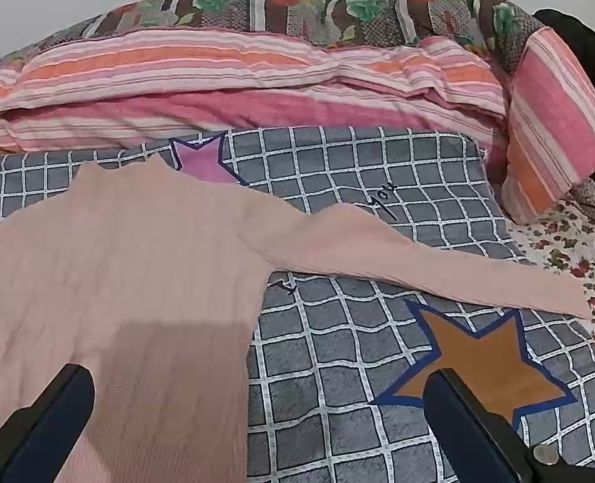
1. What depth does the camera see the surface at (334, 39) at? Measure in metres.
0.620 m.
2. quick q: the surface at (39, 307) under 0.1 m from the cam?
No.
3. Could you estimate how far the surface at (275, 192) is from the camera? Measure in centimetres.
51.5 cm.
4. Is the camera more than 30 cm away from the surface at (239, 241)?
Yes.
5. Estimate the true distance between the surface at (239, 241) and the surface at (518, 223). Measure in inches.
16.5 in.
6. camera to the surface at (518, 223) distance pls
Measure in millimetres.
527 mm.
